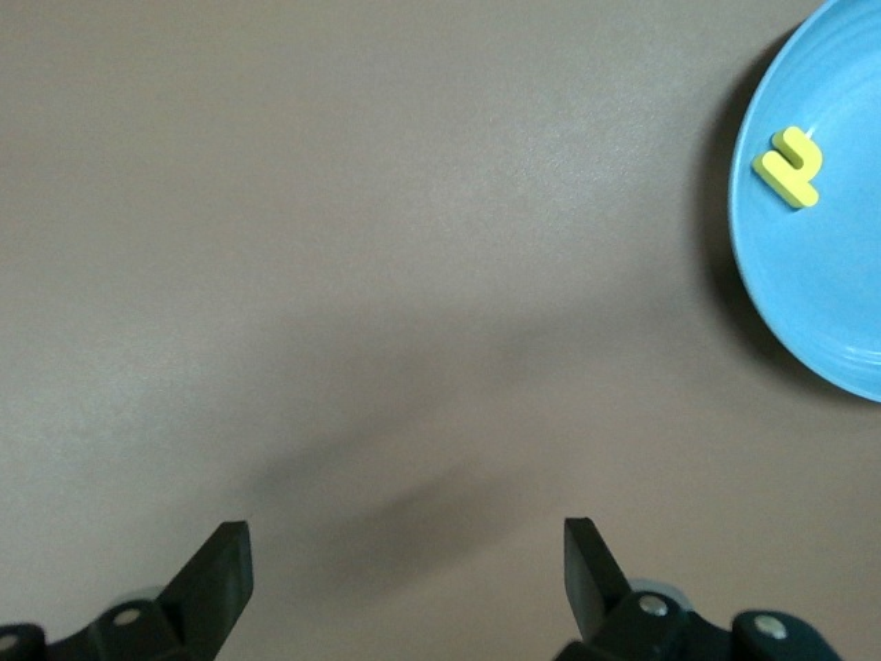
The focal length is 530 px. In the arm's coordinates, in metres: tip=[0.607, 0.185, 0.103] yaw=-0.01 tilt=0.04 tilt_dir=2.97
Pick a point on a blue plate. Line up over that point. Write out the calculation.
Blue plate: at (808, 262)
Spot straight below the gripper: (429, 427)
Error right in the image ~ 0.185 m
Error up in the image ~ 0.080 m
Image right, in the arm's axes = (cos(yaw), sin(yaw)) = (cos(-0.01), sin(-0.01)) = (1.000, -0.010)
Image up, in the arm's axes = (-sin(yaw), cos(yaw)) = (0.010, 1.000)
Move = error right * image right + error up * image up = 0.185 * (1.000, -0.010) + 0.080 * (0.010, 1.000) = (0.186, 0.078) m
New position = tip + move = (0.607, 0.185) + (0.186, 0.078) = (0.793, 0.263) m
Length of the move = sqrt(0.186**2 + 0.078**2) = 0.202 m
Lined up to begin with (within 0.02 m)? 0.202 >= 0.02, so no
